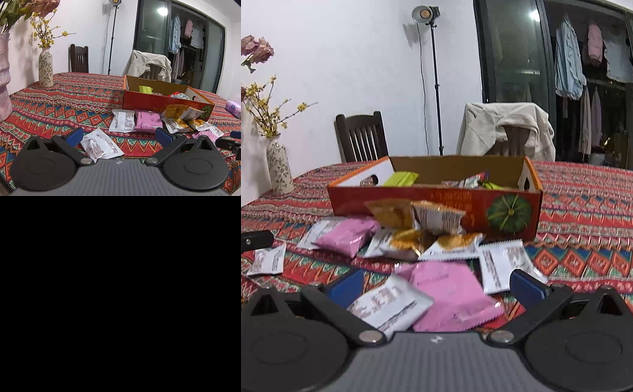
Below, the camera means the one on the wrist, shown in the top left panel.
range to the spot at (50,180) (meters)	0.04
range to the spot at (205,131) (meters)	0.22
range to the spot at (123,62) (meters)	1.94
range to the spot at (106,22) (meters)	1.56
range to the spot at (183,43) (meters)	2.57
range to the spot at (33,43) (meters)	0.39
